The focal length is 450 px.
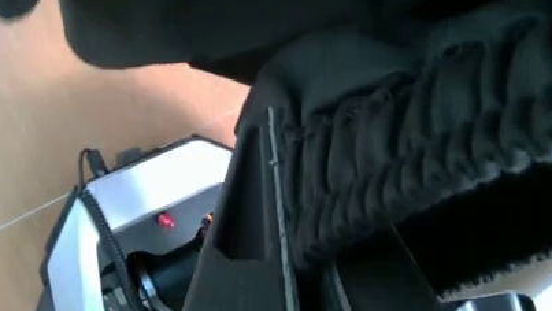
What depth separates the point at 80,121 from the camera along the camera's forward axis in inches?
38.98

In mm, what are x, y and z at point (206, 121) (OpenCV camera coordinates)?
(-178, -88, 1120)

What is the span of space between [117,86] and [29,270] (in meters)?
0.447

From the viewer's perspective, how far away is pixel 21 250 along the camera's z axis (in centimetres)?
92.9

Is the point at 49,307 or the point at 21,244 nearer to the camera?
the point at 49,307

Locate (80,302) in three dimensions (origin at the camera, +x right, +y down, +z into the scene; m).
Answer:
(-0.336, 0.250, 0.753)

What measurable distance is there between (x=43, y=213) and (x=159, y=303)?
0.341m

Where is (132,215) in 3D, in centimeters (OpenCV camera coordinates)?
(-26.4, 10.9, 80.8)

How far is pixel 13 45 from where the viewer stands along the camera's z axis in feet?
3.102

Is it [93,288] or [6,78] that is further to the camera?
[6,78]

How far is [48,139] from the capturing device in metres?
0.961

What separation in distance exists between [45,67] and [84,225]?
0.428 metres

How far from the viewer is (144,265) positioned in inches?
33.56

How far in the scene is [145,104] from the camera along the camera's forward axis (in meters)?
1.056

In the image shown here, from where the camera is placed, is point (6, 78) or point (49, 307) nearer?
point (49, 307)

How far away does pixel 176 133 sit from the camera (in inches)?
42.65

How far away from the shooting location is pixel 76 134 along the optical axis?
98.4 cm

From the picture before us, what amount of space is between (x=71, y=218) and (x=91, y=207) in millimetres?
35

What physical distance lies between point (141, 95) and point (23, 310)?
0.534m

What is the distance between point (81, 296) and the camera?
0.754 metres

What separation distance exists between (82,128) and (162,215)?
1.067 feet
